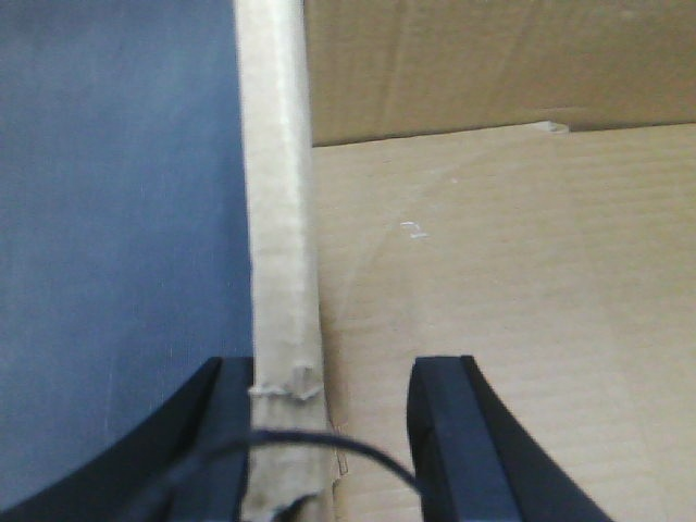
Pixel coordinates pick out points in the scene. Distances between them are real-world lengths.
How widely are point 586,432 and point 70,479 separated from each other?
0.839 feet

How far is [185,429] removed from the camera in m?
0.082

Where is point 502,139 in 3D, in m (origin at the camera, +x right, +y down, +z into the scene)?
(0.098, -0.057, 0.315)

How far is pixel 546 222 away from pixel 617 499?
5.49 inches

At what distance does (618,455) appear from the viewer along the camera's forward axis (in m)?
0.259

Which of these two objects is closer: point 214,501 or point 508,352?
point 214,501

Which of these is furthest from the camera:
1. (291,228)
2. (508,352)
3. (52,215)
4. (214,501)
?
(52,215)

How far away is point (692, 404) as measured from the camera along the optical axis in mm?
270

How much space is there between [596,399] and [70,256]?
41.8 centimetres

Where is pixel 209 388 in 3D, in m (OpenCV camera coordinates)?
(-0.022, 0.026, 0.094)

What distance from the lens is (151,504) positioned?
66 mm

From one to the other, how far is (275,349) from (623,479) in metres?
0.243

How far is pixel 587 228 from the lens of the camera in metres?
0.300

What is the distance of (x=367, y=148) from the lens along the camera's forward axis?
309mm

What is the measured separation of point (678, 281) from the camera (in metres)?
0.292

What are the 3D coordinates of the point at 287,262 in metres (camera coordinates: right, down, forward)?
(-0.008, 0.004, 0.088)

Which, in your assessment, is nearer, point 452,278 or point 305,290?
point 305,290

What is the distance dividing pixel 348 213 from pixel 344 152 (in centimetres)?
3.8

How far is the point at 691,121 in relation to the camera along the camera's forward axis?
1.074 feet

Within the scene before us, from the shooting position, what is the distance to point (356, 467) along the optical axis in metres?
0.241

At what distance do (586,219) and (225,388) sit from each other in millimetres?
265

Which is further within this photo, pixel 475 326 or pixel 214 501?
pixel 475 326

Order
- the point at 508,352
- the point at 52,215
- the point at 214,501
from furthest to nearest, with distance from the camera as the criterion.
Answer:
the point at 52,215 → the point at 508,352 → the point at 214,501
